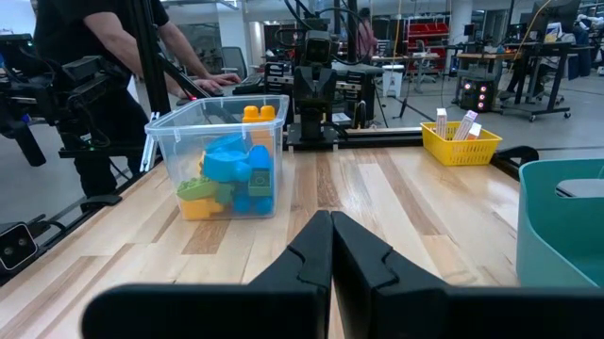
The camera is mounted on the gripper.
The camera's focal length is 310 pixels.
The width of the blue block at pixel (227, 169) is 4 centimeters.
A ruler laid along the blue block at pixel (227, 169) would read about 6 centimeters.
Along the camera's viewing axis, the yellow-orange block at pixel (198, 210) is 46 centimeters out.
